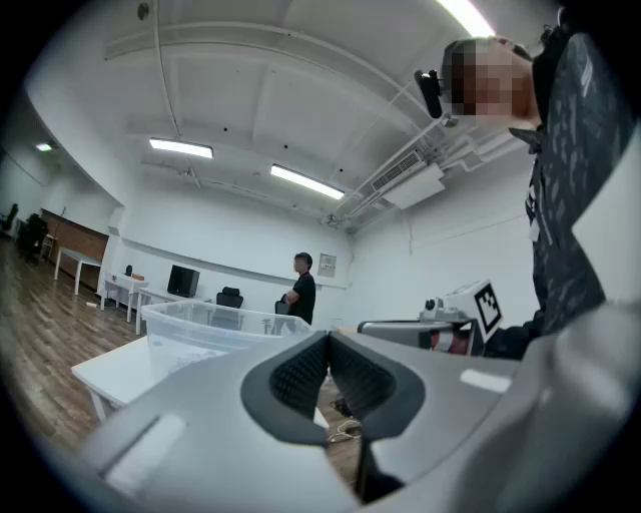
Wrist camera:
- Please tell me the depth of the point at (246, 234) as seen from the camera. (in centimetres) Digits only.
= 302.1
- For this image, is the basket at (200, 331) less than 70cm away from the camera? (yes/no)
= yes
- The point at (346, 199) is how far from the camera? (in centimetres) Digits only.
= 266.8
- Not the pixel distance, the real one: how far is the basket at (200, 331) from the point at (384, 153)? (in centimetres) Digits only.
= 287.7
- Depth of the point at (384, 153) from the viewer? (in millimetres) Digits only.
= 2075
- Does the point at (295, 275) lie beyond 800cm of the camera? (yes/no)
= no
